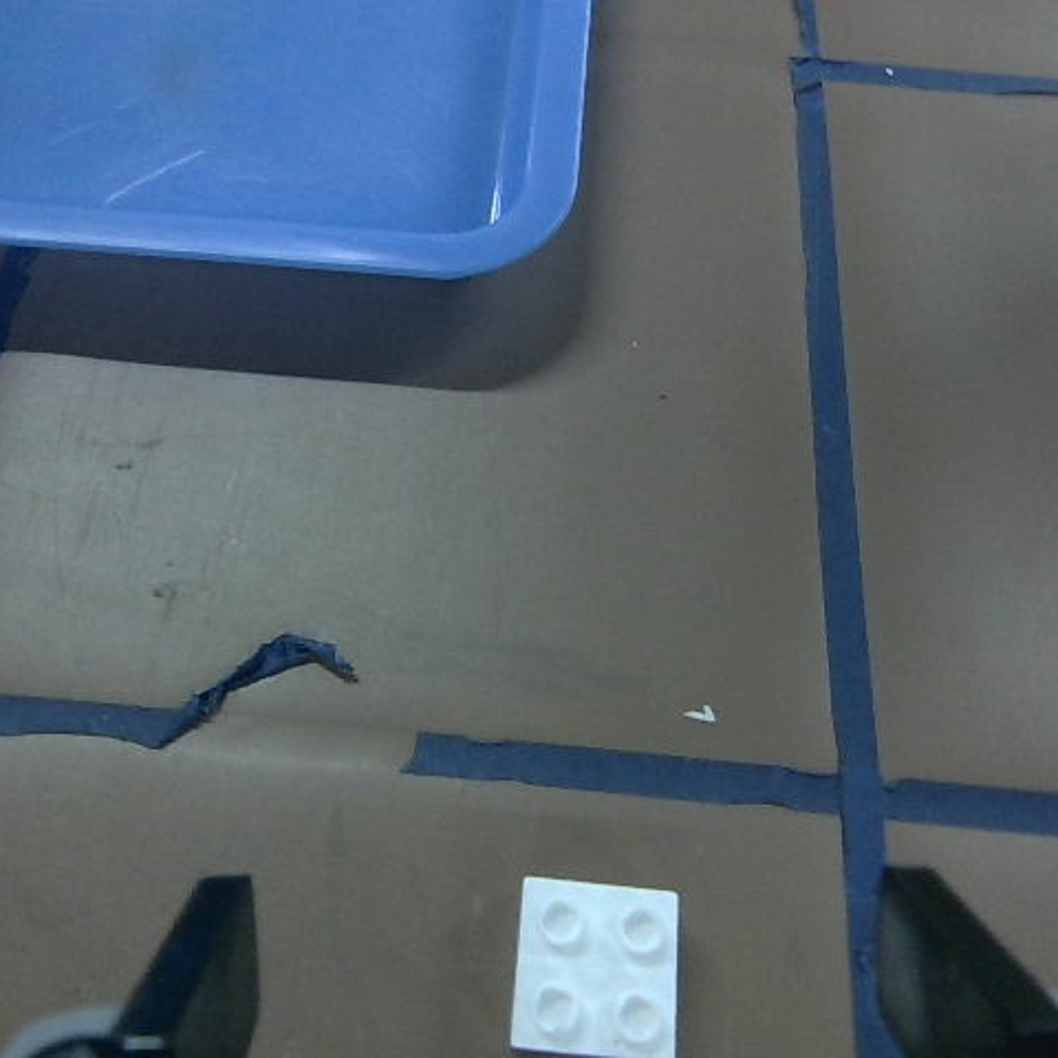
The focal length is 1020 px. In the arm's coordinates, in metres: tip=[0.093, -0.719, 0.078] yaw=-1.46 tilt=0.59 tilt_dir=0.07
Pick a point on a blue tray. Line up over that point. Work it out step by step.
Blue tray: at (316, 133)
Spot straight below the gripper: (542, 944)
Gap right in the picture ≈ -0.062 m
Gap up in the picture ≈ 0.244 m
Picture right, in the arm's axes = (cos(yaw), sin(yaw)) = (cos(-1.46), sin(-1.46)) = (0.111, -0.994)
Picture up, in the arm's axes = (-sin(yaw), cos(yaw)) = (0.994, 0.111)
Move = gap right · picture right + gap up · picture up = -0.062 · (0.111, -0.994) + 0.244 · (0.994, 0.111) = (0.236, 0.089) m
Target = tip + move = (0.093, -0.719) + (0.236, 0.089) = (0.329, -0.630) m
Distance to move = √(0.236² + 0.089²) = 0.252 m
Lined up before the move (within 0.02 m)? 0.252 ≥ 0.02, so no
